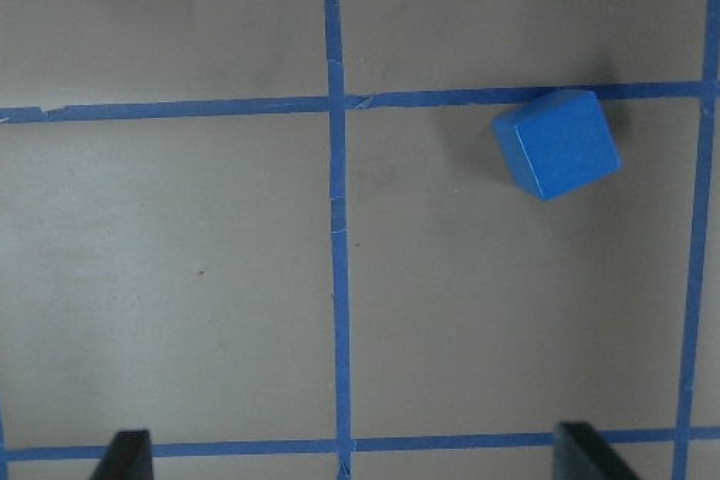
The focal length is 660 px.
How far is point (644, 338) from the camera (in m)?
0.45
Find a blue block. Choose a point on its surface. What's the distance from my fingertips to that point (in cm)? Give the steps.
Where the fingertips would meet: at (348, 440), depth ≈ 16.0 cm
Blue block: at (557, 145), depth ≈ 37.5 cm
Forward = object depth − fingertip depth = 37.5 − 16.0 = 21.5 cm
Right of the fingertips ≈ 13.4 cm
Down from the fingertips ≈ -9.0 cm
Total distance = √(forward² + right² + down²) = √(21.5² + 13.4² + (-9.0)²) = 26.9 cm
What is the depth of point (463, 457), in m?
0.47
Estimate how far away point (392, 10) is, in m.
0.41
